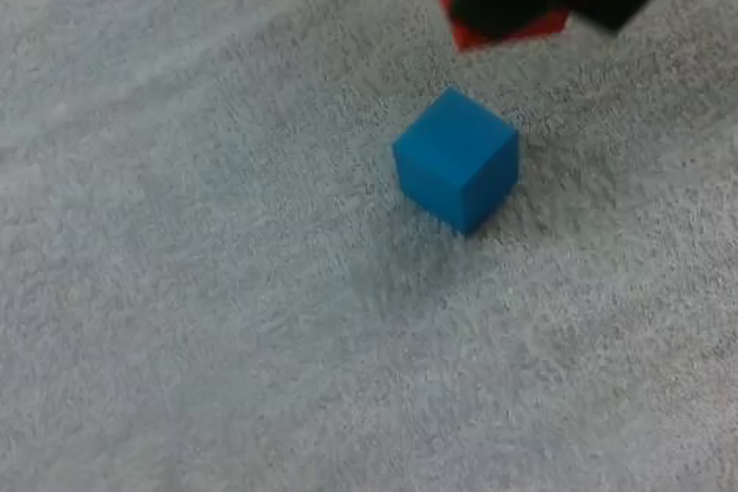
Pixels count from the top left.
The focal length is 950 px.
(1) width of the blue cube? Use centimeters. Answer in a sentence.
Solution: The real-world width of the blue cube is close to 4.7 cm.
